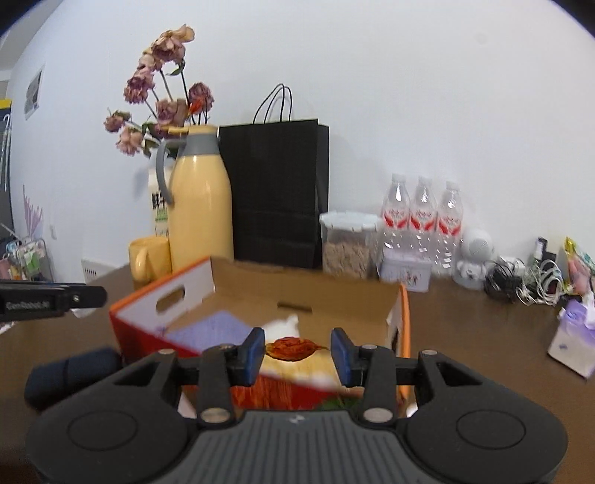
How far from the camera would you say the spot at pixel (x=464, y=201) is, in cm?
approximately 54.9 cm
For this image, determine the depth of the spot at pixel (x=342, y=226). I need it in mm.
approximately 523 mm
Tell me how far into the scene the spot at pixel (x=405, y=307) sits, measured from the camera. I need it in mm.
approximately 307 mm
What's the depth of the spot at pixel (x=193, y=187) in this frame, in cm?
approximately 47.8 cm
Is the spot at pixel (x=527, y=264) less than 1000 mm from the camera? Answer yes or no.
yes
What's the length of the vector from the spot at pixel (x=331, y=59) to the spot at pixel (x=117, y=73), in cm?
approximately 85.7 cm
